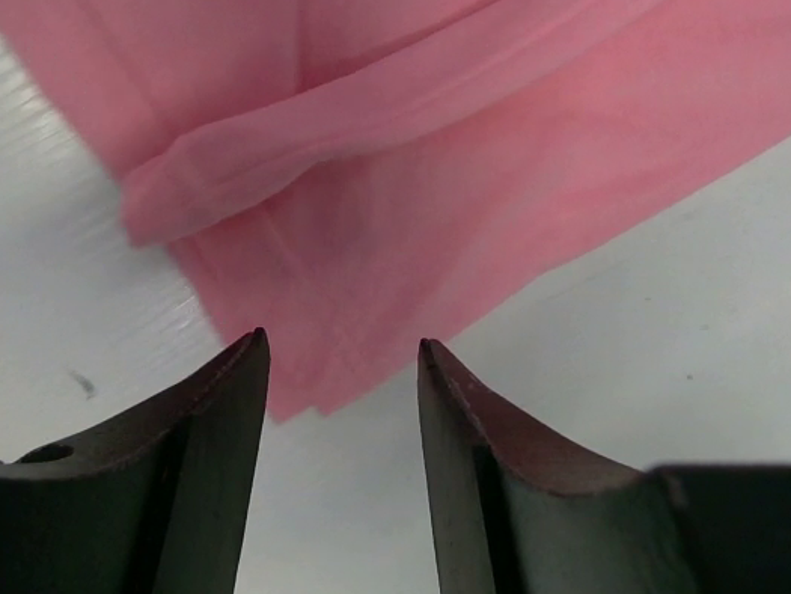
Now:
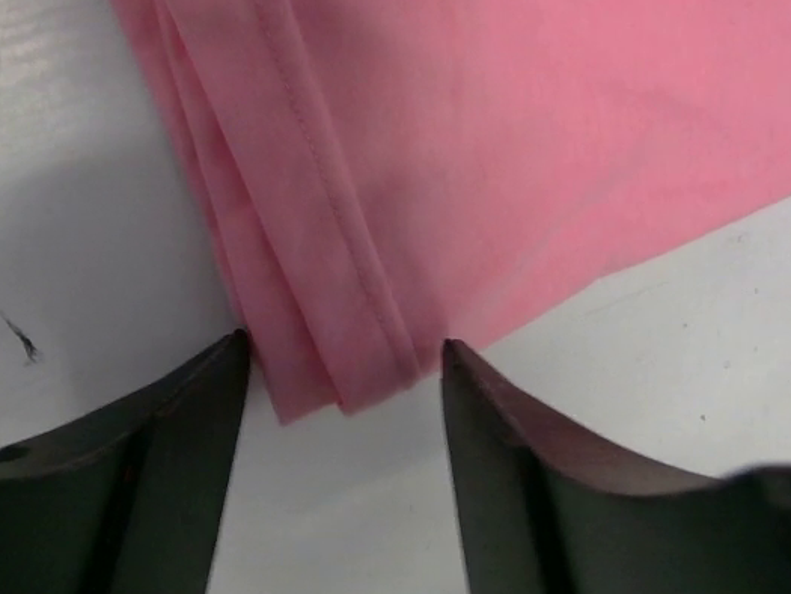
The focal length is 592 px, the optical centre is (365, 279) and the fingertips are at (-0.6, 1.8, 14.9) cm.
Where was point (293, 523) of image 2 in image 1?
[308, 493]
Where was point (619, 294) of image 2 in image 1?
[575, 280]
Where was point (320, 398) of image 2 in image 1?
[301, 401]
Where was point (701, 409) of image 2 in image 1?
[685, 369]
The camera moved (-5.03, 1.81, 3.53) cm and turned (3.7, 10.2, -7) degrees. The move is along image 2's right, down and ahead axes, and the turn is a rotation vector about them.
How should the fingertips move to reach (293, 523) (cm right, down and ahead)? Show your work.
Match in image 1: (308, 493)
Lens distortion: small
Corrected for the turn = (308, 493) rotated by (-3.7, -10.2, 7) degrees = (166, 531)
Shift in x = 166 - 293 = -127 px
Pixels from centre = 166 - 365 = -199 px
Depth = (focal length * move right - pixels from centre * move ahead) / shift = (592 * (-5.03) - (-199) * 3.53) / (-127) = (-2977.76 - (-702.47)) / (-127) = -2275.29 / (-127) = 17.9 cm
Right of the camera = (x - centre x) * depth / focal length = (293 - 365) * 17.9 / 592 = -2.2 cm
Down from the camera = (y - centre y) * depth / focal length = (523 - 279) * 17.9 / 592 = 7.4 cm
Offset = (right, down, depth) - fingertips = (-2.2, 7.4, 17.9) - (-0.6, 1.8, 14.9) = (-1.6, 5.6, 3.0) cm
Would closing now pinch that exact spot? no
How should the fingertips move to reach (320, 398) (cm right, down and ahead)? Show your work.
Match in image 1: (301, 401)
Lens distortion: small
Corrected for the turn = (301, 401) rotated by (-3.7, -10.2, 7) degrees = (172, 431)
Shift in x = 172 - 320 = -148 px
Pixels from centre = 172 - 365 = -193 px
Depth = (focal length * move right - pixels from centre * move ahead) / shift = (592 * (-5.03) - (-193) * 3.53) / (-148) = (-2977.76 - (-681.29)) / (-148) = -2296.47 / (-148) = 15.5 cm
Right of the camera = (x - centre x) * depth / focal length = (320 - 365) * 15.5 / 592 = -1.2 cm
Down from the camera = (y - centre y) * depth / focal length = (398 - 279) * 15.5 / 592 = 3.1 cm
Offset = (right, down, depth) - fingertips = (-1.2, 3.1, 15.5) - (-0.6, 1.8, 14.9) = (-0.6, 1.3, 0.6) cm
Would closing now pinch that exact spot? maybe
